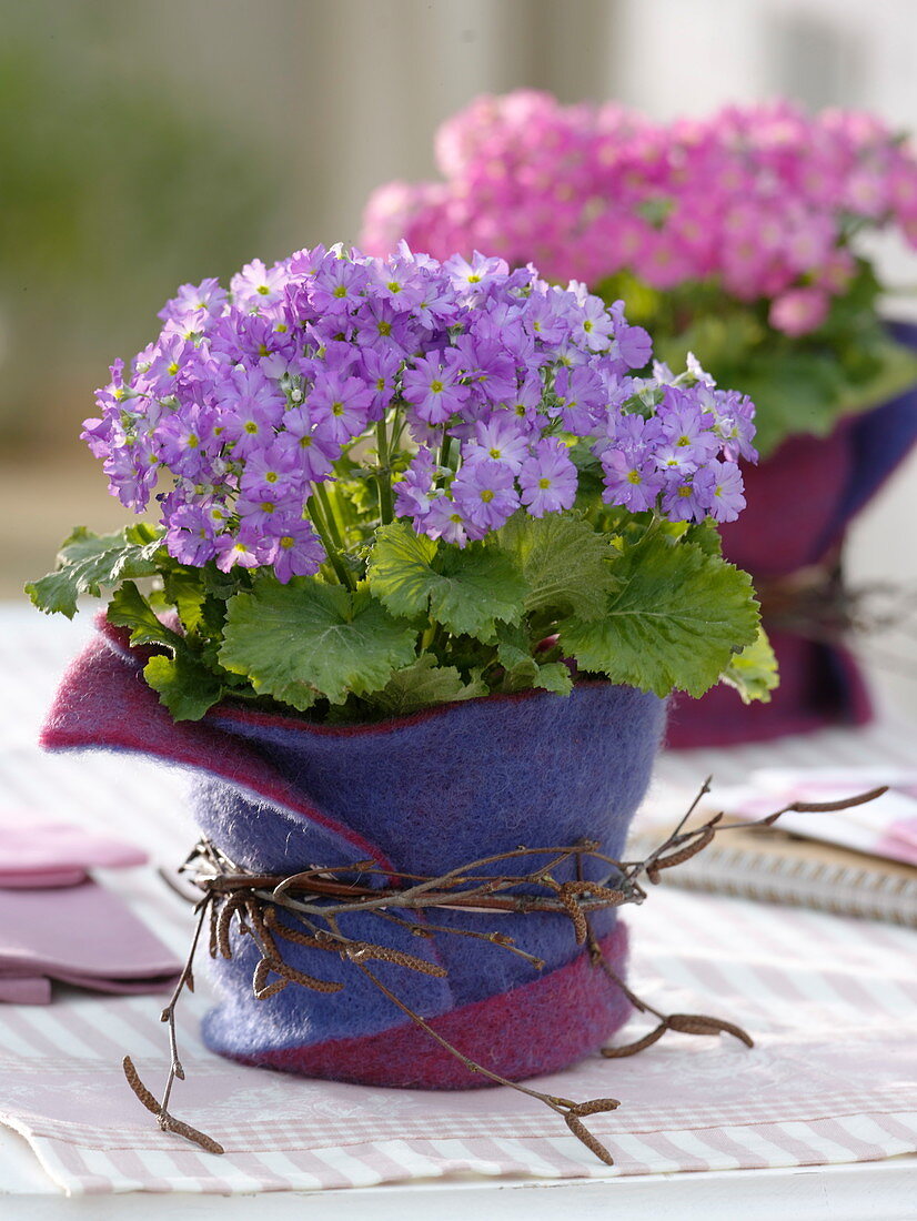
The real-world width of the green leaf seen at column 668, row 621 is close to 51 millimeters.
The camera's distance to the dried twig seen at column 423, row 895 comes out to 642 millimeters.
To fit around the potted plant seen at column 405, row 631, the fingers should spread 186 millimeters.
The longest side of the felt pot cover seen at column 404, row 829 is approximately 163 millimeters.
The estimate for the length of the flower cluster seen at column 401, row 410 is 168 millimeters.
